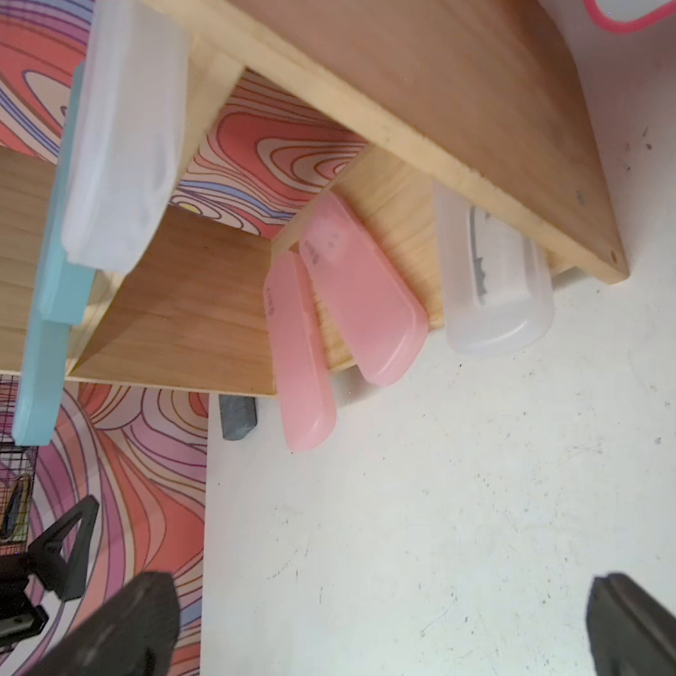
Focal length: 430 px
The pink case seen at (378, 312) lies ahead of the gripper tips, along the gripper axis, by 11 inches.
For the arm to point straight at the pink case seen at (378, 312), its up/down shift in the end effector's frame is 2 inches down.
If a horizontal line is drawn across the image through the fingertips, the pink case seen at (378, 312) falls above it.
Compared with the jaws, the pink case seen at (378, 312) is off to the left.
